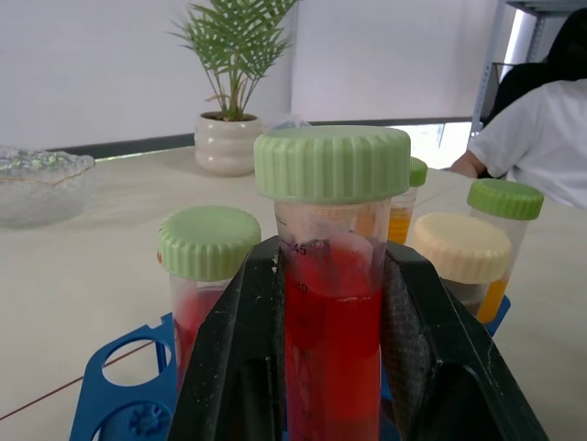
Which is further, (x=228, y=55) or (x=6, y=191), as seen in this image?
(x=228, y=55)

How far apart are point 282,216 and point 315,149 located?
0.019m

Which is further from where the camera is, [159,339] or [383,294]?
[159,339]

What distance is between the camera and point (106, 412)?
134 millimetres

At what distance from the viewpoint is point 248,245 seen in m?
0.114

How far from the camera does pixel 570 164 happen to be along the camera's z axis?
79.8cm

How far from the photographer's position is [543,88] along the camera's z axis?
0.836 m

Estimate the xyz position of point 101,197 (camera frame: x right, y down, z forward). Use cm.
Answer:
(-22.5, -2.9, 42.0)

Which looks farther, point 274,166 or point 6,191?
point 6,191

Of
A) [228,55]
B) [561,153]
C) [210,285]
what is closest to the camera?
[210,285]

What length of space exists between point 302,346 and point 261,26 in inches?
17.75

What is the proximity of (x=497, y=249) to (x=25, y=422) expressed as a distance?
0.218 meters

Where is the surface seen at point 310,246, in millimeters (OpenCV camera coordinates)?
(3, 5, 77)

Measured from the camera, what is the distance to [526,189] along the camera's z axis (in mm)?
179

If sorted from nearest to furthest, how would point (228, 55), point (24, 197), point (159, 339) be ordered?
point (159, 339) → point (24, 197) → point (228, 55)

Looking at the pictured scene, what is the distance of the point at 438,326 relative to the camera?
0.202 ft

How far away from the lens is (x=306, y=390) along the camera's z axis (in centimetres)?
8.9

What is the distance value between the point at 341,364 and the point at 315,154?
4.9 centimetres

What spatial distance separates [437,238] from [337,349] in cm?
6.5

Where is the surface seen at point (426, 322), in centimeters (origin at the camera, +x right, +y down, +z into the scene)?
(2.3, 1.7, 6.2)

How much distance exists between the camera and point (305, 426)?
0.301 feet

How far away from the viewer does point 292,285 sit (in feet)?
0.272
